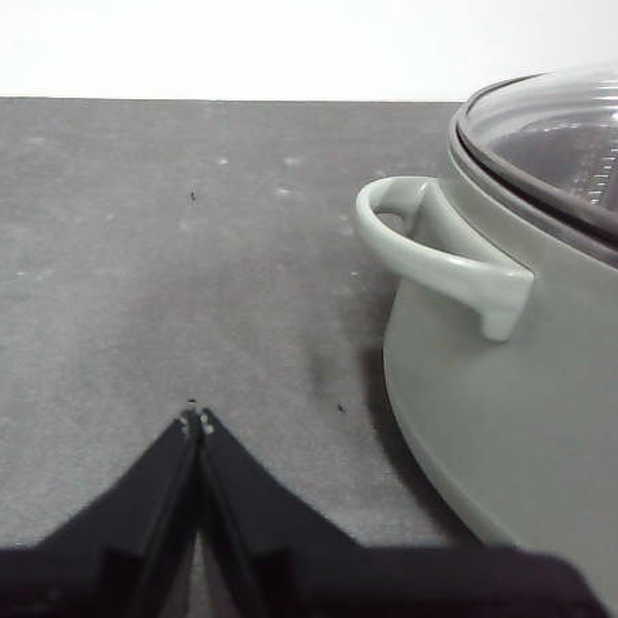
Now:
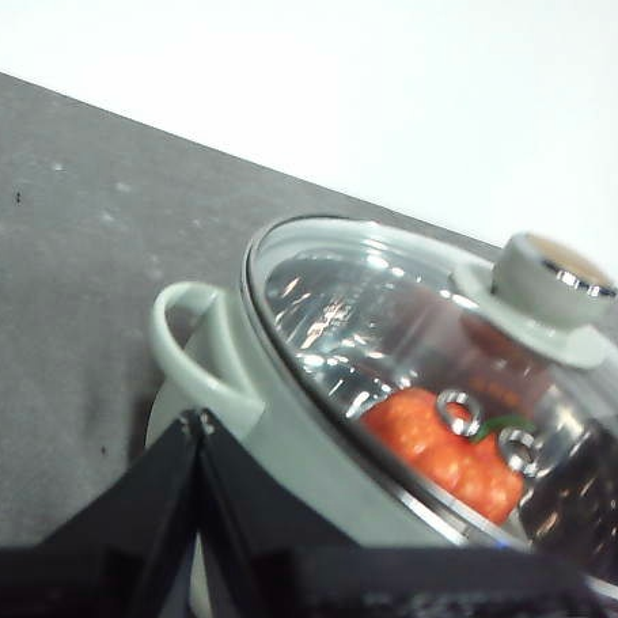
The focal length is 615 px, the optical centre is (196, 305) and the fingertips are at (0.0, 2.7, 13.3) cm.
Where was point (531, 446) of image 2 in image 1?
out of view
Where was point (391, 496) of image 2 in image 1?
out of view
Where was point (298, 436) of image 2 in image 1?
[595, 294]
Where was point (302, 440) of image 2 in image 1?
[602, 296]
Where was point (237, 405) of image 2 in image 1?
[495, 282]
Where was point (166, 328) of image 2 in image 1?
[379, 218]
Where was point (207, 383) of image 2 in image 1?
[449, 263]
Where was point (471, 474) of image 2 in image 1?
out of view
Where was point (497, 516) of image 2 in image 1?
out of view
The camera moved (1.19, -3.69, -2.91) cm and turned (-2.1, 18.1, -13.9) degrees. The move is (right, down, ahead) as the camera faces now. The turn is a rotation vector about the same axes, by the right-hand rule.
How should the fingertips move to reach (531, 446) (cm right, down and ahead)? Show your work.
Match in image 1: out of view, so can't triangulate
Estimated depth: about 31.6 cm
Right of the camera = (x - centre x) * depth / focal length = (531 - 196) * 31.6 / 615 = 17.2 cm
Down from the camera = (y - centre y) * depth / focal length = (446 - 305) * 31.6 / 615 = 7.2 cm
Offset = (right, down, depth) - fingertips = (17.2, 7.2, 31.6) - (0.0, 2.7, 13.3) = (17.2, 4.5, 18.3) cm
Between the fingers? no
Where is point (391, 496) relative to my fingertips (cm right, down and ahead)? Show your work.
Match in image 1: out of view, so can't triangulate
Estimated depth: about 19.6 cm
Right of the camera = (x - centre x) * depth / focal length = (391 - 196) * 19.6 / 615 = 6.2 cm
Down from the camera = (y - centre y) * depth / focal length = (496 - 305) * 19.6 / 615 = 6.1 cm
Offset = (right, down, depth) - fingertips = (6.2, 6.1, 19.6) - (0.0, 2.7, 13.3) = (6.2, 3.4, 6.3) cm
Between the fingers? no
